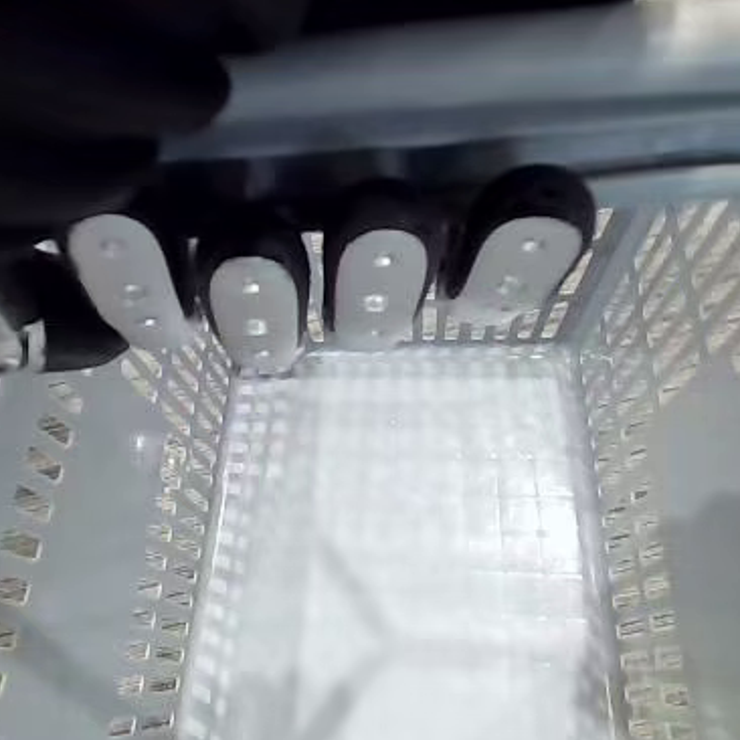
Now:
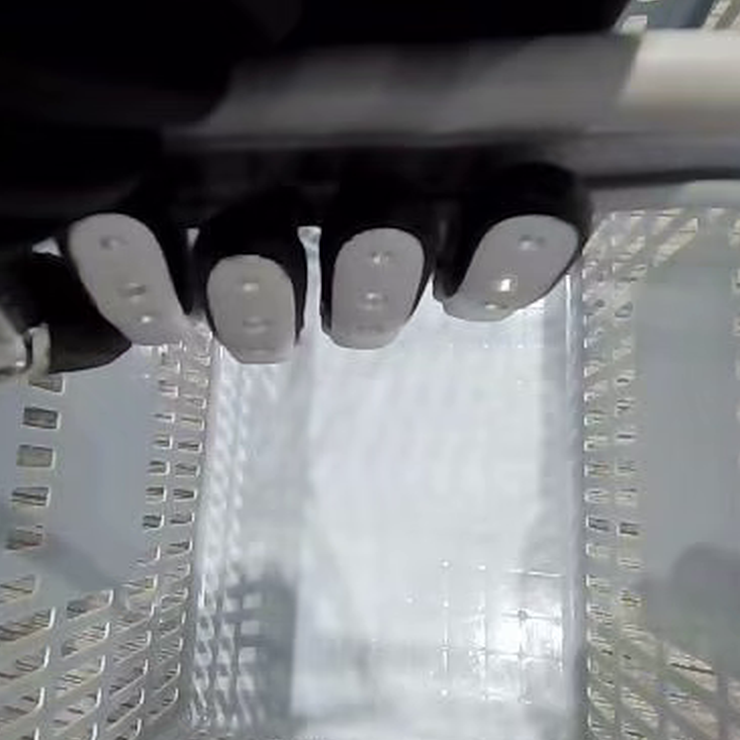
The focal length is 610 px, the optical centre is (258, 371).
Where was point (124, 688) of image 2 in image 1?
out of view
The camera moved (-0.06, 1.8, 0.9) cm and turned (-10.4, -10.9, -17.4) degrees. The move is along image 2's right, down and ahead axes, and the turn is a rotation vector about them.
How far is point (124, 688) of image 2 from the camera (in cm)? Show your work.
In image 1: out of view, so can't triangulate
Depth by eye ≈ 28.3 cm
